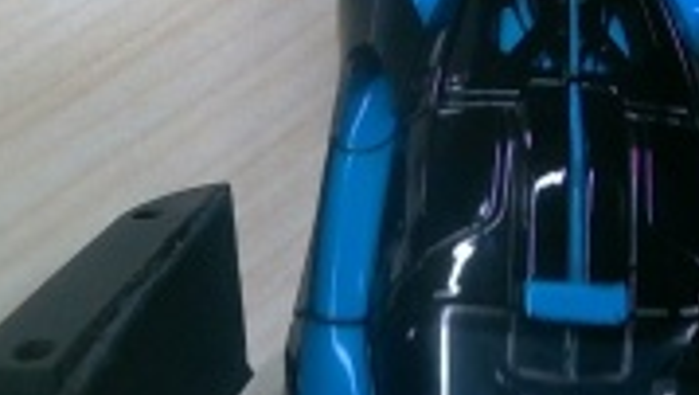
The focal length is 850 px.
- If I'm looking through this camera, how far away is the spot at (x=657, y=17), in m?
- 0.110 metres
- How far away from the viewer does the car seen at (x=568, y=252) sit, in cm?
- 9.8 centimetres
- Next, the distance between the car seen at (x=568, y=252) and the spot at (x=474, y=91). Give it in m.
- 0.025 metres
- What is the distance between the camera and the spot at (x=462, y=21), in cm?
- 11.3 centimetres
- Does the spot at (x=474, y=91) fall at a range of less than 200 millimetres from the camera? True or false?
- true
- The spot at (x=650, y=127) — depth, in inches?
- 4.1 inches
